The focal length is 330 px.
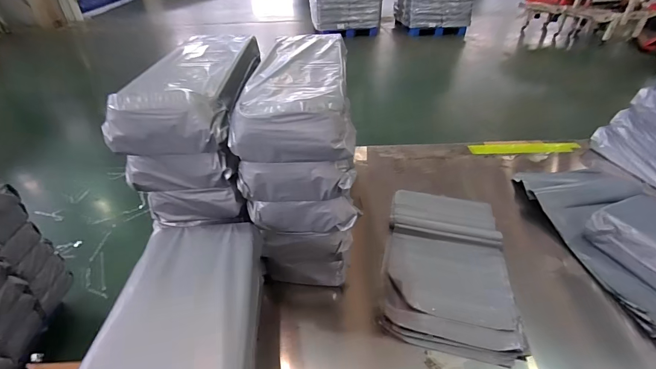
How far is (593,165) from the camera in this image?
1533 mm

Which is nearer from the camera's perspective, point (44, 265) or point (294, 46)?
point (294, 46)

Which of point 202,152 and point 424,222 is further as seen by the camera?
point 424,222

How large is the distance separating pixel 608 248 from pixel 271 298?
39.74 inches

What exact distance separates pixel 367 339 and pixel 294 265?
0.866ft

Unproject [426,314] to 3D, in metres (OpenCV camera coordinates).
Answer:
(0.252, 0.333, 0.851)

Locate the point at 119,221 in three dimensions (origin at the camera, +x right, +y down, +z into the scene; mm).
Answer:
(-1465, 262, 2328)

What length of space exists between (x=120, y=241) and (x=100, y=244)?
119 millimetres

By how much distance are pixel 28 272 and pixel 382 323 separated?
1599 millimetres

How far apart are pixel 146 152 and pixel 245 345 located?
0.448 metres

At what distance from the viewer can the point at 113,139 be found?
659 mm

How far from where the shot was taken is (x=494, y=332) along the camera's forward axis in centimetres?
82.8

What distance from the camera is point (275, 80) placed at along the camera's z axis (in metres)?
0.756

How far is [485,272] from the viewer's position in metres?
0.934

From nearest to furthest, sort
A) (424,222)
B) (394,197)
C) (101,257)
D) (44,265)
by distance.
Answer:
(424,222), (394,197), (44,265), (101,257)

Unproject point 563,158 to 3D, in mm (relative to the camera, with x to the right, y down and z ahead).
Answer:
(1062, -119, 1498)

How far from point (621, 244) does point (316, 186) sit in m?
0.936

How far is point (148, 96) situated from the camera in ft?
2.091

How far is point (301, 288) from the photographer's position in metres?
0.963

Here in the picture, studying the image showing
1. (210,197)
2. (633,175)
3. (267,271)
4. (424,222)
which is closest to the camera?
(210,197)

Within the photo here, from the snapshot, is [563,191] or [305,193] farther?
[563,191]

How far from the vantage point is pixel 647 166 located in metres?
1.325

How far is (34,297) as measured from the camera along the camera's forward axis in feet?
4.926
